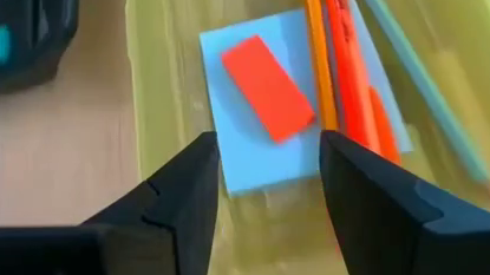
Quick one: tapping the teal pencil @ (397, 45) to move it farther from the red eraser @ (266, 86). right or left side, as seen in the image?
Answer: left
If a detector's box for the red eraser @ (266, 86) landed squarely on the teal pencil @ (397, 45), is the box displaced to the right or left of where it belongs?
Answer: right
